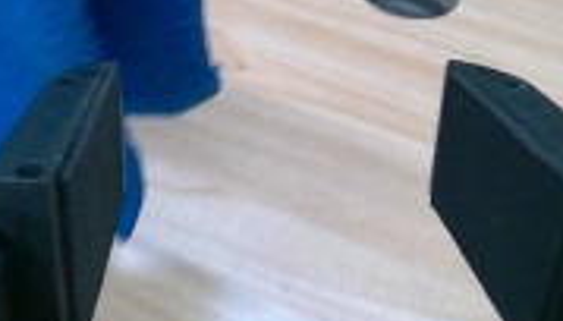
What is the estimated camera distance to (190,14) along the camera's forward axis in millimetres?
154

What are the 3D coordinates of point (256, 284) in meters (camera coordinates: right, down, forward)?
(-0.008, 0.038, 0.218)

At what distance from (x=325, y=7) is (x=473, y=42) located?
6.7cm

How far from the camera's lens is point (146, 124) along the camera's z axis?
0.26m

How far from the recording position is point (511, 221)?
0.294 ft

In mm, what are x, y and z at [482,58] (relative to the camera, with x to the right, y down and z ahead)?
(86, -44, 299)

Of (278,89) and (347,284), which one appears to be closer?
(347,284)

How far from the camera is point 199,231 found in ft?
0.75

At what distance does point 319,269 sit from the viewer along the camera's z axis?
8.83 inches

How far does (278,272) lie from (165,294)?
0.04 metres

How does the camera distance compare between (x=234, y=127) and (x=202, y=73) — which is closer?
(x=202, y=73)

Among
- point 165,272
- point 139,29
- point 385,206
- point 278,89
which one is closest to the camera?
point 139,29

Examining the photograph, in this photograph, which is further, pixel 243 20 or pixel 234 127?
pixel 243 20

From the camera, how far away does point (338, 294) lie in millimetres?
219

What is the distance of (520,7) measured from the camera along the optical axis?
1.064ft

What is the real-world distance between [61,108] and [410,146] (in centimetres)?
19.1

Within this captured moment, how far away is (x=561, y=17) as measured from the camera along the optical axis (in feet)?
1.06

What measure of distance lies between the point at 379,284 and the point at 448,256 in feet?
0.09

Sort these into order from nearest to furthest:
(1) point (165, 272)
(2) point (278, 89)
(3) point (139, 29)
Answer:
(3) point (139, 29) → (1) point (165, 272) → (2) point (278, 89)

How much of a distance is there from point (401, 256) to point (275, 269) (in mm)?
42

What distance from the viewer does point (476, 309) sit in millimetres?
222

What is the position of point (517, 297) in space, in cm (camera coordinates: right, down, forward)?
(2.9, 1.7, 8.9)

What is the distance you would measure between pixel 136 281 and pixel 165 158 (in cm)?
5.0
